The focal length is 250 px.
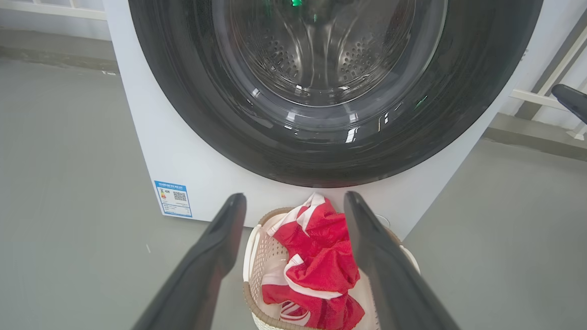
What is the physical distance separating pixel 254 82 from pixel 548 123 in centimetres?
167.9

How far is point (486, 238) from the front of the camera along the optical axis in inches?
27.90

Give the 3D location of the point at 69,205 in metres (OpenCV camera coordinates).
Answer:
(-0.571, 0.103, 0.611)

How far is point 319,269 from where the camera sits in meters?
0.402

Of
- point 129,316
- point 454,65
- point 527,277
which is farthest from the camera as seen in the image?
point 527,277

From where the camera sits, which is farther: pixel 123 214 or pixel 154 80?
pixel 123 214

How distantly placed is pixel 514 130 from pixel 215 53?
1.495 metres

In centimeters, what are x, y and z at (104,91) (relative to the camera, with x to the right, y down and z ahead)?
(-80.0, -31.3, 101.2)

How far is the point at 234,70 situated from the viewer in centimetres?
37.8

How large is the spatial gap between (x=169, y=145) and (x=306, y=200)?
29.4 cm

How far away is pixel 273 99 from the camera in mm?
411

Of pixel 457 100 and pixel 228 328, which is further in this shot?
pixel 228 328

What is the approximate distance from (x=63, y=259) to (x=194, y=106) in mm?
468

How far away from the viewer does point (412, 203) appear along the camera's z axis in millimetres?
513

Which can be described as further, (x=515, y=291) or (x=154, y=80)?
(x=515, y=291)

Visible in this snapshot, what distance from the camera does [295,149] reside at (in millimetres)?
412

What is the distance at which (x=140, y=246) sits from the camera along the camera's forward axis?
1.825 feet

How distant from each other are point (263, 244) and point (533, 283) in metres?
0.704

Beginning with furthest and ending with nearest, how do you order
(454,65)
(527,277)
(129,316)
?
(527,277)
(129,316)
(454,65)

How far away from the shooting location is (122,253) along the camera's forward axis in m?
0.539

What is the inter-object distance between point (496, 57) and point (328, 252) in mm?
350

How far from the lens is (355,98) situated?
398 millimetres

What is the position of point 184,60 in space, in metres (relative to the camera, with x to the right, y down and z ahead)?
(-0.153, -0.147, 0.338)
